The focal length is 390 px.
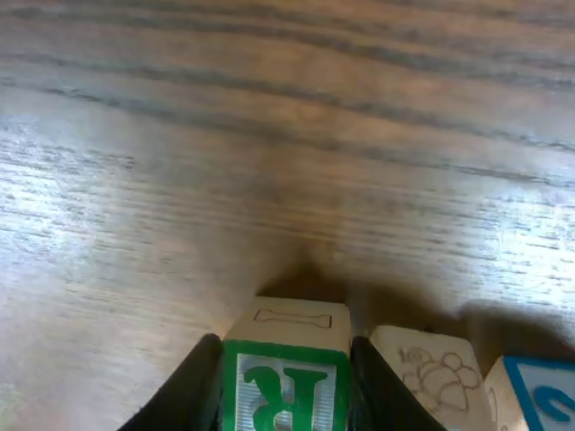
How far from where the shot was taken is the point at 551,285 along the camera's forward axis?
0.336 feet

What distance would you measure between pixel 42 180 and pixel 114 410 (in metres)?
0.116

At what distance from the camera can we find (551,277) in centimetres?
10.1

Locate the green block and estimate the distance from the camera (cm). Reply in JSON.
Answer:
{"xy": [286, 393], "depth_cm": 8.3}

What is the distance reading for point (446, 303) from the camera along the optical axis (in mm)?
111

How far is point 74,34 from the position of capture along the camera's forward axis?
85 millimetres

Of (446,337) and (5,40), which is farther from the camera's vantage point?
(446,337)

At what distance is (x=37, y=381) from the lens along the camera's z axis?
16.7 centimetres

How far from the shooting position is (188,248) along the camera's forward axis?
0.113m

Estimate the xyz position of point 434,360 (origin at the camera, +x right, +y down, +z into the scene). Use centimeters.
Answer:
(4.1, 4.1, 10.8)

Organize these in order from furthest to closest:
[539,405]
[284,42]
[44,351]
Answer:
[44,351] > [539,405] > [284,42]

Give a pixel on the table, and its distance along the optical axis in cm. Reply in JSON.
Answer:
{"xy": [262, 156], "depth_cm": 9.4}

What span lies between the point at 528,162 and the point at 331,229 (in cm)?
4.8

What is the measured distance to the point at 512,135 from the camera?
0.274 feet

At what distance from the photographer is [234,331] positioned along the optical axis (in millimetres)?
90

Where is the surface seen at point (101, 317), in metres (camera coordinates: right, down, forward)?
(-0.066, 0.036, 0.137)

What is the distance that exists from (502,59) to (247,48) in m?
0.051

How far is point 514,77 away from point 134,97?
0.270 feet
